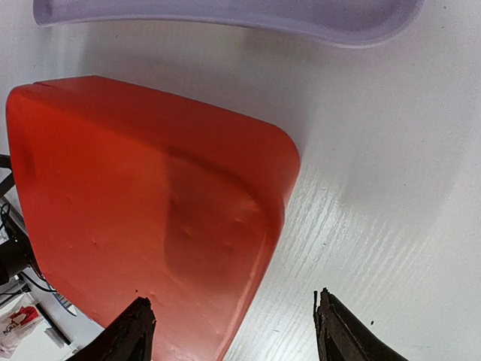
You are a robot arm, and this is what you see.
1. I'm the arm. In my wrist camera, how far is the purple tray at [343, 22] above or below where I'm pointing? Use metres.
Looks like 0.11 meters up.
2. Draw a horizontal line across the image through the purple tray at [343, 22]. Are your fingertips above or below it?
In the image, the fingertips are below the purple tray at [343, 22].
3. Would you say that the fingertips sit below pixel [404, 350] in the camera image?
No.
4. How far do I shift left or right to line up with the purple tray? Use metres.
Should be 0.05 meters to the right.
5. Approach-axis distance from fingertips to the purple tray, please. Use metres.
0.06 meters from the fingertips.
